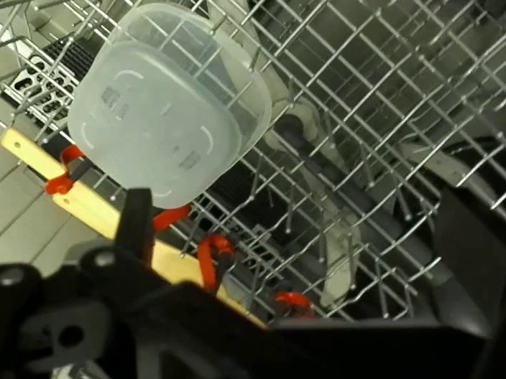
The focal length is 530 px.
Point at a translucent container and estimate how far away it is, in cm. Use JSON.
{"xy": [170, 108], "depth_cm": 42.5}
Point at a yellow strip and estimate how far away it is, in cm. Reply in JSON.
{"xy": [81, 202], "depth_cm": 58.1}
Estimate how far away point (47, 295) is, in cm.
11.1
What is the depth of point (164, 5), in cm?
44.8
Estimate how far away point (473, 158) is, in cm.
50.3
